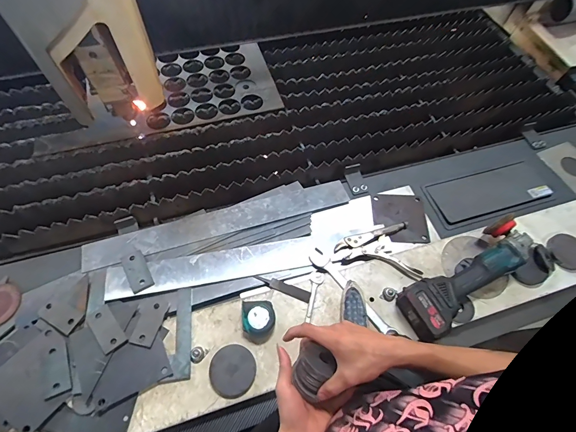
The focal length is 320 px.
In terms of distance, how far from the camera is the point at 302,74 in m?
1.191

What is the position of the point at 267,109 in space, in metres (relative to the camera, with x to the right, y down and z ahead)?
(-0.068, -0.360, 1.091)

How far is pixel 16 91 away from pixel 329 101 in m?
1.065

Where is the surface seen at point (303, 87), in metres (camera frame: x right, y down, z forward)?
(0.056, -0.464, 1.162)

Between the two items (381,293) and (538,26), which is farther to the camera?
(538,26)

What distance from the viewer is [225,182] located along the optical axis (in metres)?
0.991

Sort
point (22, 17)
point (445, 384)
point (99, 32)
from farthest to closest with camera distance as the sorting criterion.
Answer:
point (99, 32)
point (22, 17)
point (445, 384)

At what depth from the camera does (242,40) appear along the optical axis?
1105mm

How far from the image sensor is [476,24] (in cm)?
128.1

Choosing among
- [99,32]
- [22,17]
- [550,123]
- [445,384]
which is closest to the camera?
[445,384]

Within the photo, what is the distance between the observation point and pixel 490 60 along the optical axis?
1211 millimetres

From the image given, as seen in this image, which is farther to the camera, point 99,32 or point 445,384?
point 99,32

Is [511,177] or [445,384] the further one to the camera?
[511,177]

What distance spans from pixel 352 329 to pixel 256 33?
1021mm

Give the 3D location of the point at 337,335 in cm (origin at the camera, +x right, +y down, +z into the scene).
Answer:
(7.2, 17.6, 47.4)

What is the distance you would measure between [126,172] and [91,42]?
1.122 ft

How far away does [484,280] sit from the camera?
0.732 metres

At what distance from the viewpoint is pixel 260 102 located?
44.08 inches

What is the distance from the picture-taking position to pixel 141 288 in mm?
765

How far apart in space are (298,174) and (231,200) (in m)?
0.224

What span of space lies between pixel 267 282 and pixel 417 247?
0.402m

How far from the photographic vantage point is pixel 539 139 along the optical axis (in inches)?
40.31

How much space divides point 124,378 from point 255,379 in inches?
10.56
